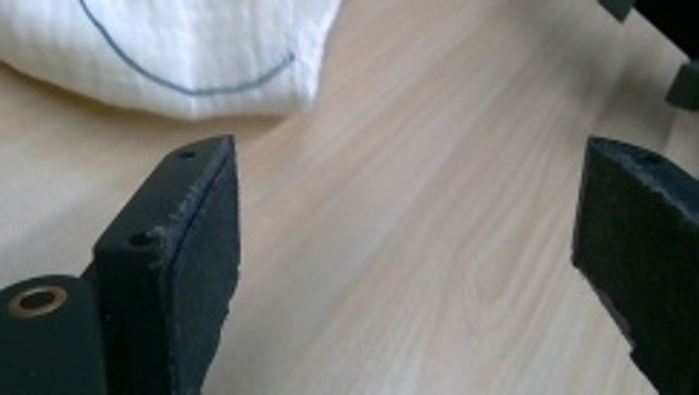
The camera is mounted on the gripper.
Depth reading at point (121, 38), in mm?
about 141 mm

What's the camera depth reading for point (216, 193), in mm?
about 89 mm

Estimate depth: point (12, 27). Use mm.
about 134 mm

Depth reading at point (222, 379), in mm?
about 142 mm

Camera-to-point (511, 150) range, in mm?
about 247 mm

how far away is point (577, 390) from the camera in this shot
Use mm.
about 194 mm

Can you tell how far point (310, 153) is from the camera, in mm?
about 191 mm

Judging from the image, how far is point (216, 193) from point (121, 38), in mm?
about 72 mm

